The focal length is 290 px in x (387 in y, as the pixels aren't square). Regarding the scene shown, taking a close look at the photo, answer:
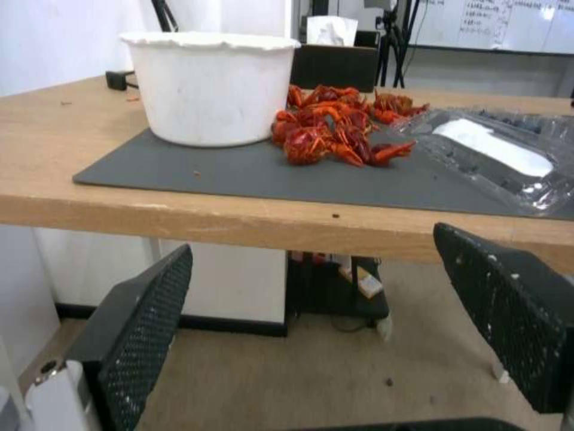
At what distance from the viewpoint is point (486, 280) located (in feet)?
0.291

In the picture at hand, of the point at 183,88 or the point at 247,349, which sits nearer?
the point at 183,88

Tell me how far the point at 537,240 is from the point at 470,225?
4.6 cm

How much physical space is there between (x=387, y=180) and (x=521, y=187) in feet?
0.404

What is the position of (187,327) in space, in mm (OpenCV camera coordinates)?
(-410, 342, 1203)

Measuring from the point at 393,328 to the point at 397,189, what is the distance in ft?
3.545

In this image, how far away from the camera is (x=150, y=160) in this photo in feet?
1.066

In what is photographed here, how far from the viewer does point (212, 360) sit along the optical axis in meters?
1.099

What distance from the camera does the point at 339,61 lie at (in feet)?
2.340

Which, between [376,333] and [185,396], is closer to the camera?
[185,396]

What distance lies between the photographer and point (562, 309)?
69 mm

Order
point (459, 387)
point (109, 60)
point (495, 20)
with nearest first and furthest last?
point (109, 60), point (459, 387), point (495, 20)

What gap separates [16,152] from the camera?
0.339 m

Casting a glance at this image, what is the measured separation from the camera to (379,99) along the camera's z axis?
1.636 ft

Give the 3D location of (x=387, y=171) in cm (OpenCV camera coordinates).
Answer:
(11.0, -3.8, 31.7)

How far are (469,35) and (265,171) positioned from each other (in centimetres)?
273.0

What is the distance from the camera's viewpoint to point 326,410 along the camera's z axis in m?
0.968

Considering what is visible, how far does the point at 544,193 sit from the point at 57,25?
1139 mm

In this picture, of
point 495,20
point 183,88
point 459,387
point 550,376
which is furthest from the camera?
point 495,20

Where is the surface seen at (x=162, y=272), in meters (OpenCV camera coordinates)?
(-0.039, 0.013, 0.091)

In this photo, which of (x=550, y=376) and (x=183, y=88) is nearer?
(x=550, y=376)

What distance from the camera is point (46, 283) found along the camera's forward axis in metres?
1.153

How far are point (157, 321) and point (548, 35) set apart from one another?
3249 millimetres
